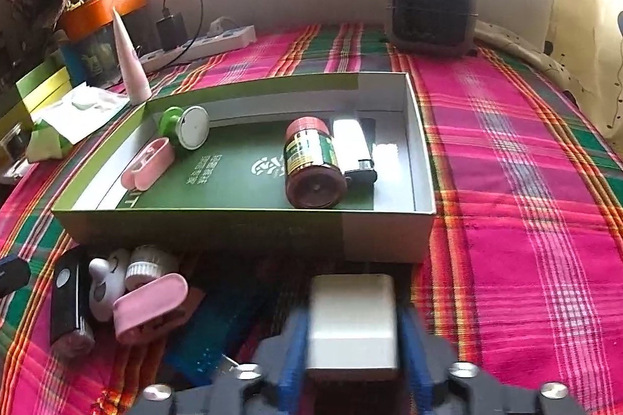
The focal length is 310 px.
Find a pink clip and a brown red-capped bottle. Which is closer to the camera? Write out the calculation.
Pink clip: at (149, 163), depth ≈ 18.4 cm
Brown red-capped bottle: at (314, 167), depth ≈ 14.4 cm
Compare the depths: 14.4 < 18.4
Answer: brown red-capped bottle
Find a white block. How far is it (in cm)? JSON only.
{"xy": [353, 325], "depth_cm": 10.5}
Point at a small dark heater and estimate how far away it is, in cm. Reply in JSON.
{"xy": [430, 7], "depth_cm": 29.4}
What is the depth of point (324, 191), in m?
0.15
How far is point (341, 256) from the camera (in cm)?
14.3
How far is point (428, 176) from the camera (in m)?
0.13
